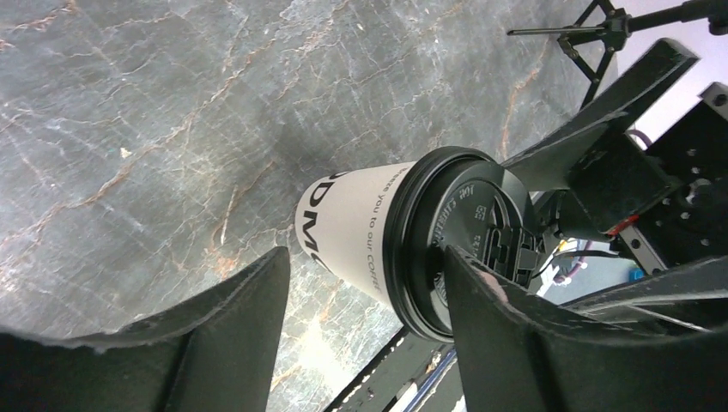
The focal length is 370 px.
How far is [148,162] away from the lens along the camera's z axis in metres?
0.185

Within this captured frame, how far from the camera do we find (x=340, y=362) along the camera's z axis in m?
0.273

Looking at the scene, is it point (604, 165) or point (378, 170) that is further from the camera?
point (604, 165)

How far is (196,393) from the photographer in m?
0.064

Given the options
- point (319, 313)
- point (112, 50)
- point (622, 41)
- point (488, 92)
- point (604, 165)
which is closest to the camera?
point (112, 50)

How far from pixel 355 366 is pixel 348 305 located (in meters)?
0.051

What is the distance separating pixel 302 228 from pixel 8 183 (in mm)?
133

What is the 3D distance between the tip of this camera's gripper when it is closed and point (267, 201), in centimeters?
10.1

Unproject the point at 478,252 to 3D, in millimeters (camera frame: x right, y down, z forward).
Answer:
(48, 20, 165)

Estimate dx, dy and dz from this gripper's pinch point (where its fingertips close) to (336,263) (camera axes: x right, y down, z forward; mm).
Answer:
(-15, 10, 39)

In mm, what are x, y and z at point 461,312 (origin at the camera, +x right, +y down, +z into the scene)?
(27, 31, 110)

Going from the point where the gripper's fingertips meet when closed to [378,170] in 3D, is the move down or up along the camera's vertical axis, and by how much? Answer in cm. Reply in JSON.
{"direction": "up", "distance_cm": 3.7}

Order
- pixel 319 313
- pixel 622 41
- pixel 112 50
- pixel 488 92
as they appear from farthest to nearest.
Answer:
1. pixel 622 41
2. pixel 488 92
3. pixel 319 313
4. pixel 112 50

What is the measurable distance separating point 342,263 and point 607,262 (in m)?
0.571

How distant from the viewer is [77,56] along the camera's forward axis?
0.164m

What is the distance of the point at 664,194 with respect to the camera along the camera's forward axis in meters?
0.200

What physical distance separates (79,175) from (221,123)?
0.232 feet

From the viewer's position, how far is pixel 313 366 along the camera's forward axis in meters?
0.259

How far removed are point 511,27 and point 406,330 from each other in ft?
1.033

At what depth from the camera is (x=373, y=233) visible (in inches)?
6.12

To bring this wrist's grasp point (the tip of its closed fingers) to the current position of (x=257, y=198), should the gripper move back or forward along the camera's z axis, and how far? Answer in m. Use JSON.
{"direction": "forward", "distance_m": 0.073}

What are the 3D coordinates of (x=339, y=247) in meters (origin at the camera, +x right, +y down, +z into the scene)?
(-0.015, 0.020, 0.182)

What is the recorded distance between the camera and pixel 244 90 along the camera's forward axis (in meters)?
0.212

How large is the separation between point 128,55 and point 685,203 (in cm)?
29.2

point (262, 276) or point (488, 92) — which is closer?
point (262, 276)

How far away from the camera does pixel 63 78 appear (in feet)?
0.530

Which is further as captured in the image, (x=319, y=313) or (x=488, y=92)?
(x=488, y=92)
